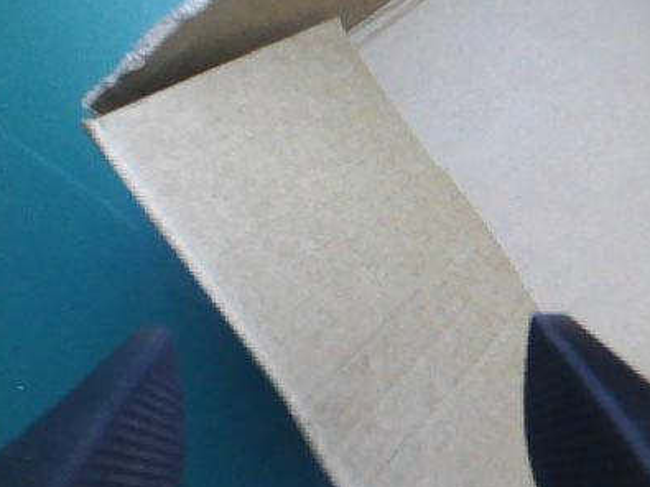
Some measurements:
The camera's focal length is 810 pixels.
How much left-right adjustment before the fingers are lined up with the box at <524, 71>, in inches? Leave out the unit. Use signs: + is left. -2.6
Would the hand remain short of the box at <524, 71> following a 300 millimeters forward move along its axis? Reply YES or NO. NO
